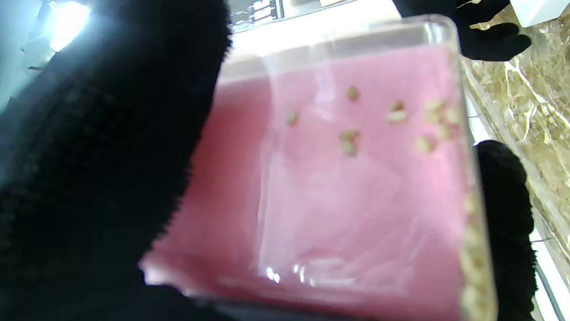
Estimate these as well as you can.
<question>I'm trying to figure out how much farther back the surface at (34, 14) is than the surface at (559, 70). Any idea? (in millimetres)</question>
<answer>1618 millimetres</answer>
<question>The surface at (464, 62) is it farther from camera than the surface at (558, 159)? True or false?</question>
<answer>True</answer>
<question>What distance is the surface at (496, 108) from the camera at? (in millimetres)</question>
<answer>447 millimetres</answer>
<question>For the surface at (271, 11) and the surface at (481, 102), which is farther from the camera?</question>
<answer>The surface at (271, 11)</answer>
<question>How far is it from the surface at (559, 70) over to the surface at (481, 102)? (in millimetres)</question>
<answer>206 millimetres</answer>
